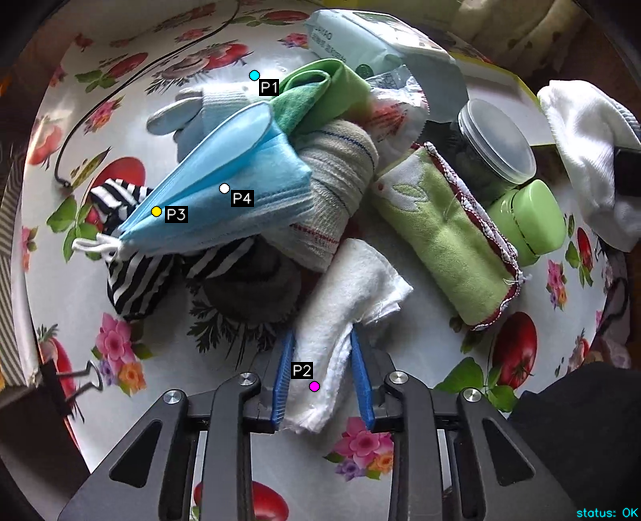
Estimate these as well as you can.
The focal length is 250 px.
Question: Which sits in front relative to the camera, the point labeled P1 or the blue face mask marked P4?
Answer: The blue face mask marked P4 is closer.

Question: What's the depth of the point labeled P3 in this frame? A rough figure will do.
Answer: Roughly 0.08 m.

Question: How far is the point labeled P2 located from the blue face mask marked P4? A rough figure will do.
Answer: That's roughly 0.09 m.

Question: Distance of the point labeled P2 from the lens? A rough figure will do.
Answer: Roughly 0.10 m from the viewpoint.

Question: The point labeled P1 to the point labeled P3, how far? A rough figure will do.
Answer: Best guess: 0.18 m.

